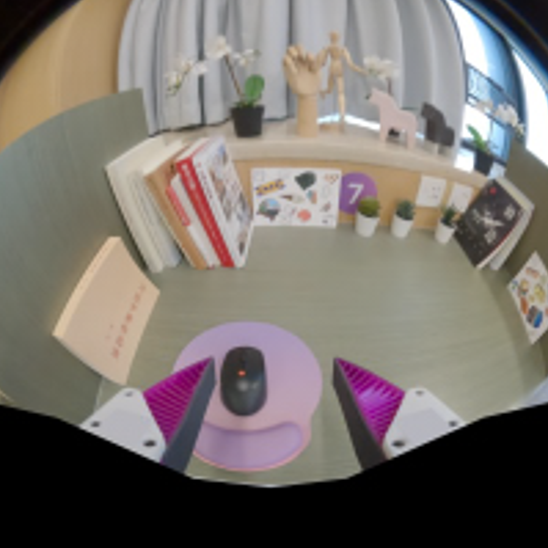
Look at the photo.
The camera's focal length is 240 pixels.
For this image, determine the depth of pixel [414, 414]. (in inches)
That's 3.0 in.
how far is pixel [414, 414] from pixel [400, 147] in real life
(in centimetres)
Close to 65.1 cm.
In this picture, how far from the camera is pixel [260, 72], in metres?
0.581 m, roughly.
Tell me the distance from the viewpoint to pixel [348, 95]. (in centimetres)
Around 71.5 cm.
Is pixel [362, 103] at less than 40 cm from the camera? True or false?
false
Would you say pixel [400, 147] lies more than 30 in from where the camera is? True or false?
false
